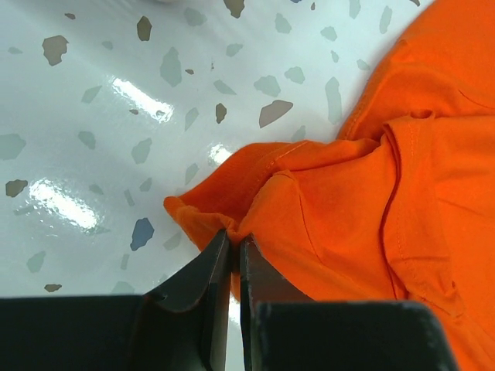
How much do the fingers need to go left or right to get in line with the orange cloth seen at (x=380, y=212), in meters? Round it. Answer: Right: 0.10 m
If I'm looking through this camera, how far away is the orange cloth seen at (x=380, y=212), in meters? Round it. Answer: About 0.21 m
